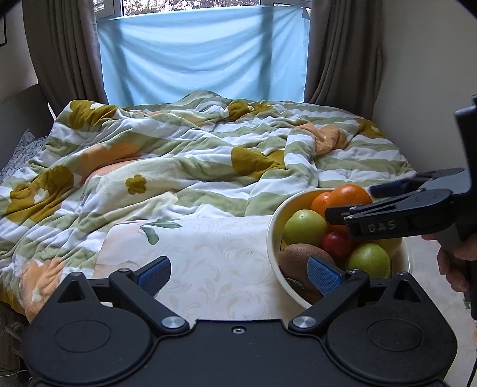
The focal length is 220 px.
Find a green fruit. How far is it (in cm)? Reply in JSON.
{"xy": [307, 226], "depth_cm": 23.9}
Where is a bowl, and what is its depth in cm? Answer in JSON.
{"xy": [302, 200], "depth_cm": 29.8}
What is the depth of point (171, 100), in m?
1.267
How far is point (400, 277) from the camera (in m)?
0.080
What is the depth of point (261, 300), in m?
0.231
